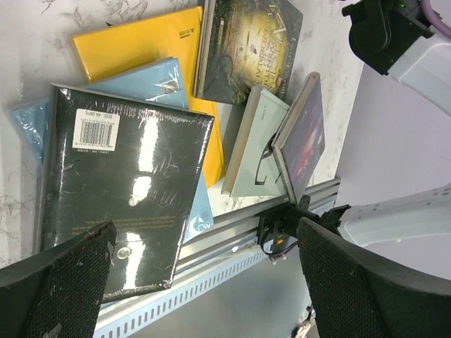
Input: Once the picture is rotated 180 degrees, which would have the larger top-origin y pixel value, the blue book at x=155, y=82 or the black book at x=124, y=158?
A. the black book
B. the blue book
Output: B. the blue book
Input: For a loop over y counting down from height-1 in top-left-origin pixel coordinates, which is reached first, the black book at x=124, y=158 or the blue book at x=155, y=82?
A. the blue book
B. the black book
Output: B. the black book
